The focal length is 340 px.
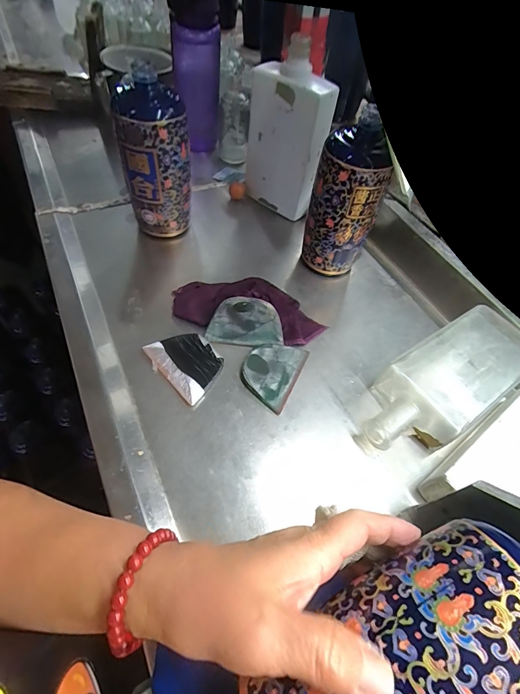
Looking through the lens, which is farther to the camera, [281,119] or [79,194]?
[79,194]

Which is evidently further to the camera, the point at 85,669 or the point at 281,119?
the point at 281,119

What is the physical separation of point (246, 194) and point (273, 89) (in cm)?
15.5

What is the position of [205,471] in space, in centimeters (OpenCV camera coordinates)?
(-4.9, 11.2, 31.0)

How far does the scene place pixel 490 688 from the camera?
0.465 ft

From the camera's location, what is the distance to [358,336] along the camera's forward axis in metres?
0.424

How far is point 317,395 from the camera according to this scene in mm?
366

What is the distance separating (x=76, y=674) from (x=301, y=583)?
0.577 feet

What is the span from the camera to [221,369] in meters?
0.370

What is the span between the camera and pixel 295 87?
0.421 meters

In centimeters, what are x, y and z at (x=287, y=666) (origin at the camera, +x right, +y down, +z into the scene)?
(1.1, 12.7, 13.7)

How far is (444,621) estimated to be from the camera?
15.6 cm

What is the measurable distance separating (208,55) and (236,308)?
1.430 ft

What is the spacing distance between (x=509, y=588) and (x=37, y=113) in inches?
36.71

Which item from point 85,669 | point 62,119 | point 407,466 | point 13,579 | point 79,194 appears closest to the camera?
point 13,579

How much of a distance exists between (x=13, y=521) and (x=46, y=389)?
695 mm

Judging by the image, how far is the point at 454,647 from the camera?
0.490 feet

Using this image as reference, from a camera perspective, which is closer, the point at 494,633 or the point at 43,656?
the point at 494,633

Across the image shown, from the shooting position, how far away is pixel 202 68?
1.781 ft

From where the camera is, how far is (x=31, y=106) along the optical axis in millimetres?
659

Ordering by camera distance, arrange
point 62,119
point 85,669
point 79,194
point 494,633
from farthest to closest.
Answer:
point 62,119
point 79,194
point 85,669
point 494,633

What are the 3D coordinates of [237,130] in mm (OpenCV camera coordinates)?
(-41, -383, 611)

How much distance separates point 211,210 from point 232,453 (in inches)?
15.93
